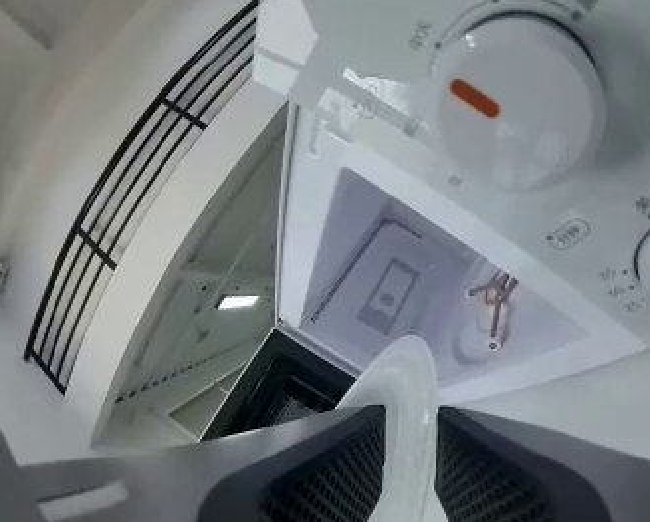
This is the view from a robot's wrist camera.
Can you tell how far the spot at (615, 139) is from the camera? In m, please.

0.047 m

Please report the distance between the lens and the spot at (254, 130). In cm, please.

262.5 cm

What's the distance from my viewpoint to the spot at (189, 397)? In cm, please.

407.6 cm

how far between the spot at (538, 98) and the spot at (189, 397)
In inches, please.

192.9 in

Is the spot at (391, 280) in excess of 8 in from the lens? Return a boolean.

true

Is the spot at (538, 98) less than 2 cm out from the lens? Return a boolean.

false

